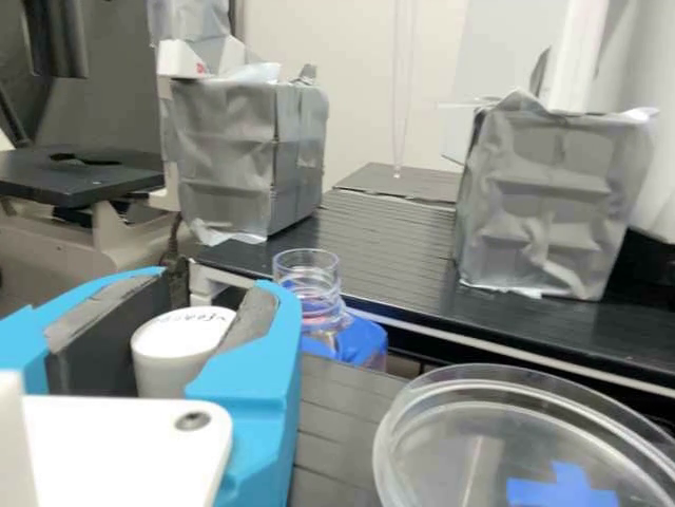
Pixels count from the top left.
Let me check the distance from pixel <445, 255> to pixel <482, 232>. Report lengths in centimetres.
Straight line: 6.9 cm.
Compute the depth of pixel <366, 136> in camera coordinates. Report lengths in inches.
That's 46.5 in.
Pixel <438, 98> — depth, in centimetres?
The camera is 110.1 cm from pixel <438, 98>.
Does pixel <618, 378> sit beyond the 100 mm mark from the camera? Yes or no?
Yes.
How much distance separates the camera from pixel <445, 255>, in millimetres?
Depth: 359 mm.
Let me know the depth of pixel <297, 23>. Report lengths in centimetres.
115.7 cm from the camera.
